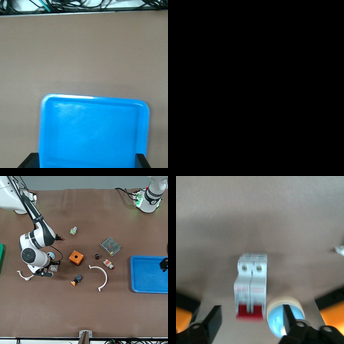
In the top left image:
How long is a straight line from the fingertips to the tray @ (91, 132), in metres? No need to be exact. 0.36 m
